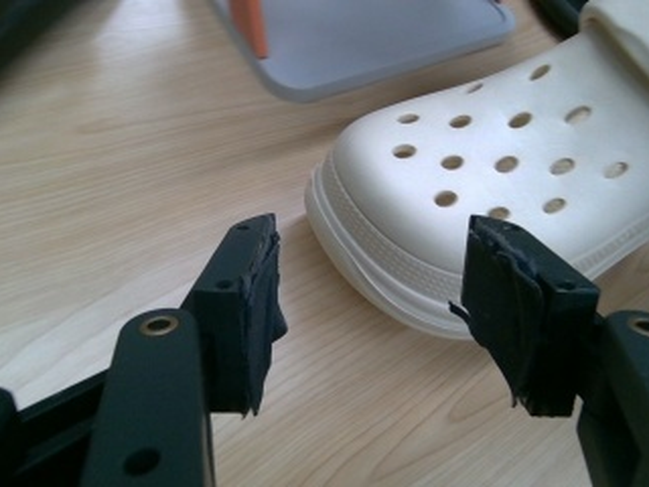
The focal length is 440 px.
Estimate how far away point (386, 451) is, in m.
0.203
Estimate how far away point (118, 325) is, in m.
0.196
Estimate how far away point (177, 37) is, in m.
0.281
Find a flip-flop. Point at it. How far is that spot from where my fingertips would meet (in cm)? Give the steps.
Where the fingertips would meet: pixel (367, 251), depth ≈ 11.2 cm
Flip-flop: pixel (562, 147), depth ≈ 18.8 cm
Forward = object depth - fingertip depth = 18.8 - 11.2 = 7.6 cm
Right of the fingertips ≈ 9.1 cm
Down from the fingertips ≈ -4.3 cm
Total distance = √(forward² + right² + down²) = √(7.6² + 9.1² + (-4.3)²) = 12.6 cm
